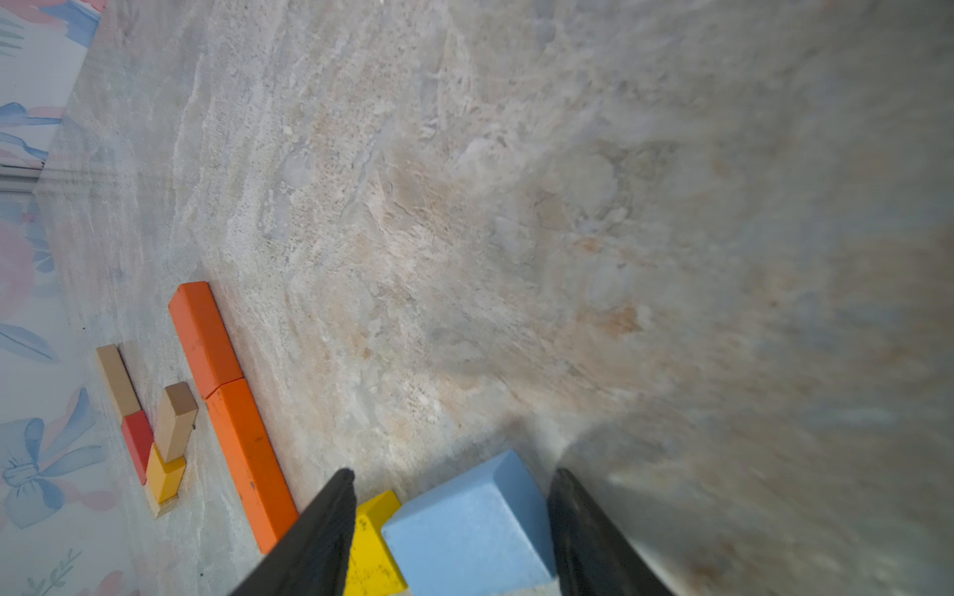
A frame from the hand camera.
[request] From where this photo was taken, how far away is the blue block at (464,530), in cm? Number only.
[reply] 9.7
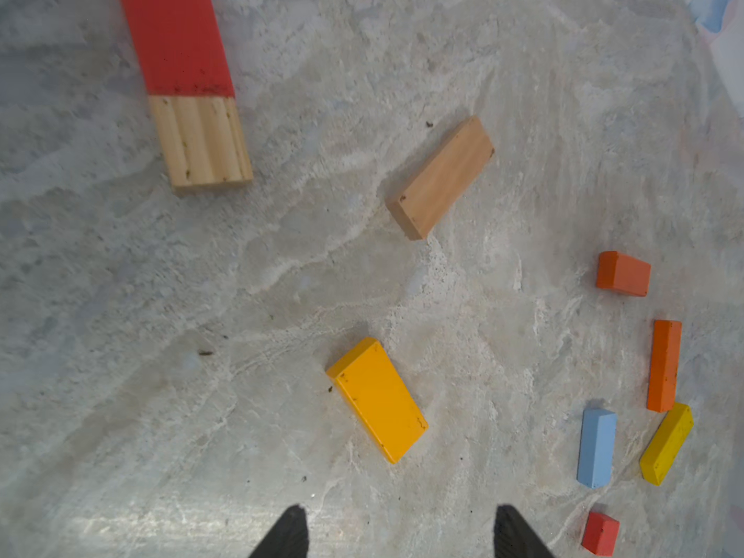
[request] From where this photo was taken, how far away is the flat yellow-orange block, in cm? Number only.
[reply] 18.1
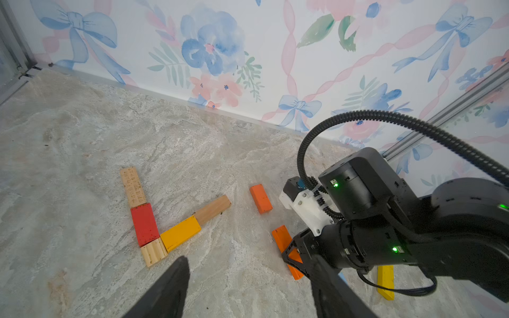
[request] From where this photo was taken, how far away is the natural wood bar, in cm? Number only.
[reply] 31.1
